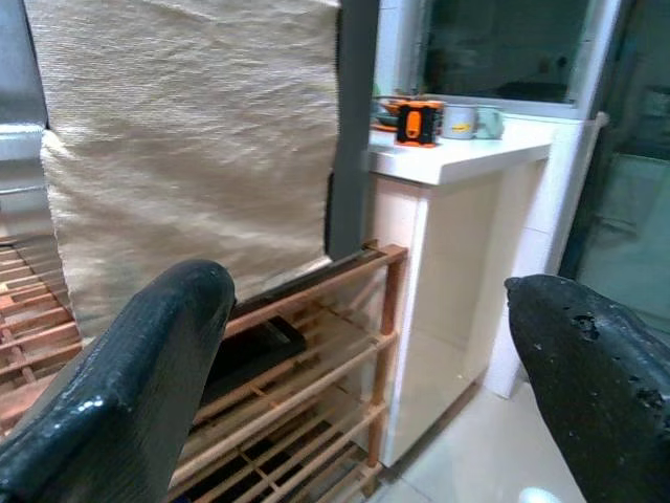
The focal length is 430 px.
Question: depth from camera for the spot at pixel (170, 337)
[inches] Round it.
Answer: Roughly 3 inches from the viewpoint.

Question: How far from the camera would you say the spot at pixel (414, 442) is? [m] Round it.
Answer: Depth: 0.97 metres.

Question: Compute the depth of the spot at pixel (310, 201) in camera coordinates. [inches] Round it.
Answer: Roughly 21 inches from the viewpoint.

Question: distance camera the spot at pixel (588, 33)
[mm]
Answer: Approximately 923 millimetres.

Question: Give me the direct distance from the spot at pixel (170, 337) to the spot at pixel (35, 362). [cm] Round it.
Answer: Somewhere around 46 centimetres.

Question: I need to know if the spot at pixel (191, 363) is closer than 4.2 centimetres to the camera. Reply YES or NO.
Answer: NO.

